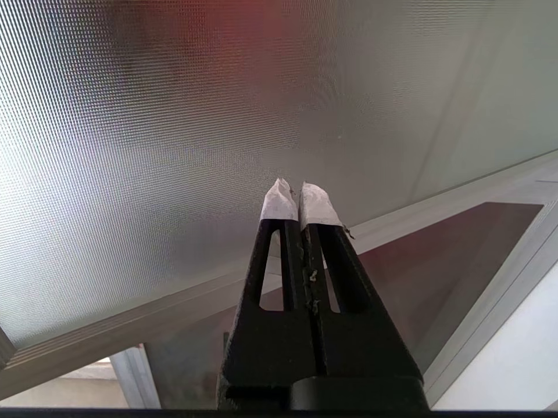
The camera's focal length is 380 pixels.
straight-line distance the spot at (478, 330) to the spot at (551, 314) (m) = 0.122
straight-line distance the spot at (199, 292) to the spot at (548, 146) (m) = 0.328
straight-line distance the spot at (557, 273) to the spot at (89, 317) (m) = 0.592
